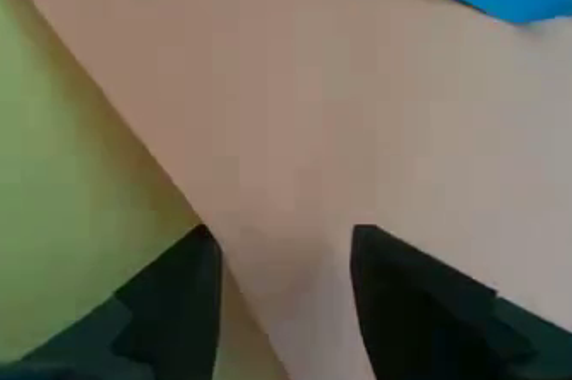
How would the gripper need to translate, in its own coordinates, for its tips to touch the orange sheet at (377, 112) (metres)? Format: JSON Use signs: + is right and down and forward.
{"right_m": 0.027, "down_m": -0.015, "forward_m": 0.053}
